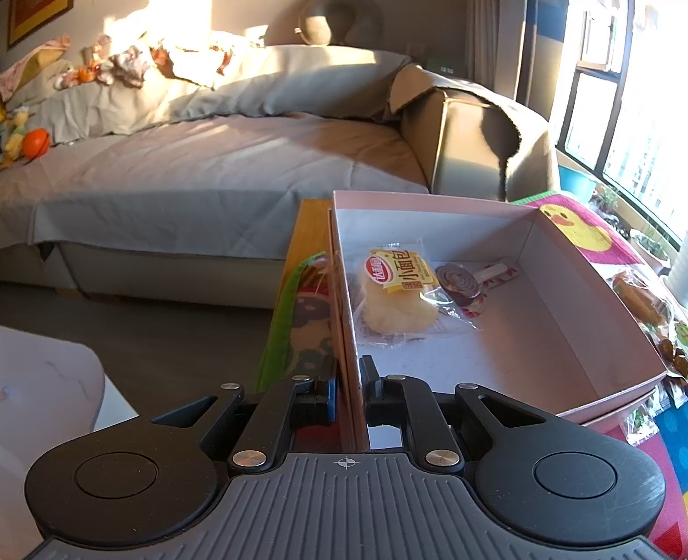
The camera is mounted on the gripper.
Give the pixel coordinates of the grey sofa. <191, 170>
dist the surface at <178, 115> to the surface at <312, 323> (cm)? 122.3 cm.
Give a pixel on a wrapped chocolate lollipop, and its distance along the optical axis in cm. <461, 282>, 26.8 cm
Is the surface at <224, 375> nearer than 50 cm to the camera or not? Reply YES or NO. NO.
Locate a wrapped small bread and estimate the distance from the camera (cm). <397, 297>, 20.9 cm
